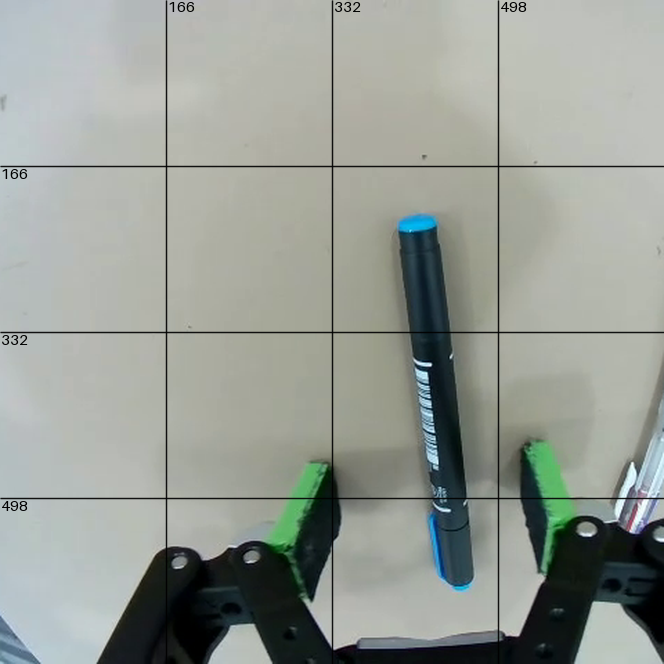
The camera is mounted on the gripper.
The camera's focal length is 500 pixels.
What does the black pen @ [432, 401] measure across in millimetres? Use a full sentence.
The black pen @ [432, 401] has a width of 10mm.

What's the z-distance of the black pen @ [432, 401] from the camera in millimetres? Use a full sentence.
Along the camera's viewing axis, the black pen @ [432, 401] is 131mm out.

